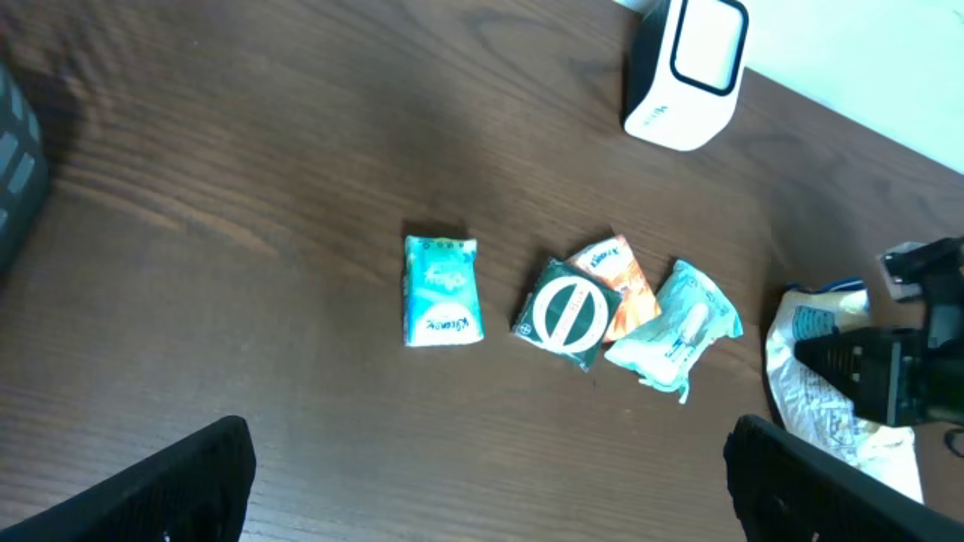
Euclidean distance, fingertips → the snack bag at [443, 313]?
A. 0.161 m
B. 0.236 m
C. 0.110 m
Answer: B
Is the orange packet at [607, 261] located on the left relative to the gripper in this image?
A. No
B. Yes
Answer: A
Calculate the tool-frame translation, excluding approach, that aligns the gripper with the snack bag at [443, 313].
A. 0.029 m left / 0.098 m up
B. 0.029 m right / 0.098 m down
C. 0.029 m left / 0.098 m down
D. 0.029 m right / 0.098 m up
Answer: C
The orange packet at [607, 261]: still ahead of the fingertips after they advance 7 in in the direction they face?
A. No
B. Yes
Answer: B
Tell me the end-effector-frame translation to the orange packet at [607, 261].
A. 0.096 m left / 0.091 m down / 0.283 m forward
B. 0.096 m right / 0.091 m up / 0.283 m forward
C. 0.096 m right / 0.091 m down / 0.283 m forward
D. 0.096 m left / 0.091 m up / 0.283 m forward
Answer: C
